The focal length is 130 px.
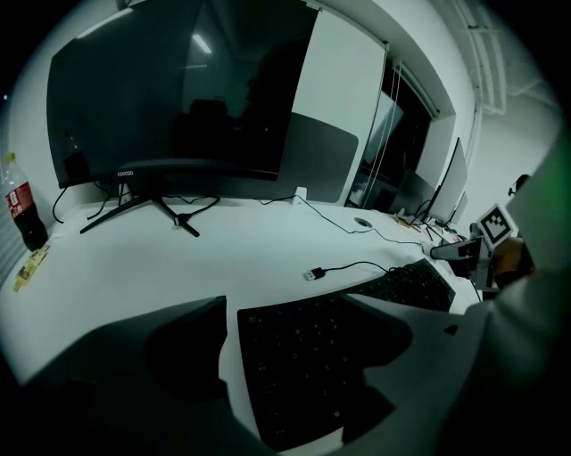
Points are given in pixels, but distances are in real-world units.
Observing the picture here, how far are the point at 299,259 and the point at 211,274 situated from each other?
0.457ft

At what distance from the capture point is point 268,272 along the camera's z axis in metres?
0.192

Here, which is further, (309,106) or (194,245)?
(309,106)

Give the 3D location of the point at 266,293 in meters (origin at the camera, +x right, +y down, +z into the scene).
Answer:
(-0.023, 0.083, 0.162)

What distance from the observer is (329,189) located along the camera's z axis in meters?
0.430

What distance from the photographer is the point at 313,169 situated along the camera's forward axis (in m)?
0.375

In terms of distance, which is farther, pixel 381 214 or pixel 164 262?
pixel 381 214

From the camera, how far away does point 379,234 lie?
1.222 feet

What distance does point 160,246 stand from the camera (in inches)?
7.02

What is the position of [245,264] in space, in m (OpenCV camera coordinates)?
(-0.058, 0.054, 0.194)

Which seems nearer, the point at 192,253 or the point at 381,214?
the point at 192,253

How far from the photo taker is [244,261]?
200mm

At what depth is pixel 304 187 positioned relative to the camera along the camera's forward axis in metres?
0.405

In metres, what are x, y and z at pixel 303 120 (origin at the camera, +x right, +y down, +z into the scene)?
(0.049, -0.277, 0.288)

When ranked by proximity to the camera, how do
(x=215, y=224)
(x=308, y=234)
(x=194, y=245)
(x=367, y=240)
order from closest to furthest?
1. (x=194, y=245)
2. (x=215, y=224)
3. (x=308, y=234)
4. (x=367, y=240)

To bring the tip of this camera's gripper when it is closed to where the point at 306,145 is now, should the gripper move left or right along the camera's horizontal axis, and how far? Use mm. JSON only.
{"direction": "right", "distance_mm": 51}

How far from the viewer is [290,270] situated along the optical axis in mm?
202

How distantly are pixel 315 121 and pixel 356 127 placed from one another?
40.8 centimetres

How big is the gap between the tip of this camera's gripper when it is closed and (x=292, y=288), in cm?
7.2

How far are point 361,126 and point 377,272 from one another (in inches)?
27.30

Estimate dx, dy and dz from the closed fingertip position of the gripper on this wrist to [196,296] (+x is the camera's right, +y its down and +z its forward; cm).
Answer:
(-11.4, 2.8, 2.6)

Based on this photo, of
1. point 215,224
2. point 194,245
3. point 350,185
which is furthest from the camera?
point 350,185

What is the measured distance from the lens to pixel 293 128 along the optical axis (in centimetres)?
29.5

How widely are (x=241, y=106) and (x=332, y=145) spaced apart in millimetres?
277

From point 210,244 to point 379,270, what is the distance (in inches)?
12.80

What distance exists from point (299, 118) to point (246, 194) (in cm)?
25.0

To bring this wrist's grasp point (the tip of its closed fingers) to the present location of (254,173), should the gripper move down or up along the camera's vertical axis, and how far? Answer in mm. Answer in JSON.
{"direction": "up", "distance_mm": 158}
